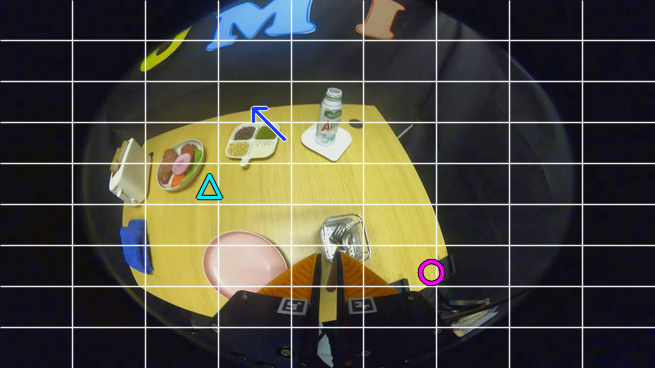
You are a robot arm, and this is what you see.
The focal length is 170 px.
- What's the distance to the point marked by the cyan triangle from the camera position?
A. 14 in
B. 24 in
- A.
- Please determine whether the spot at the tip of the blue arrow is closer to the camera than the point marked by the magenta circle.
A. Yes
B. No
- B.
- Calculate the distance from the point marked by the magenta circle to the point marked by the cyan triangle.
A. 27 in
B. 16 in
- A.
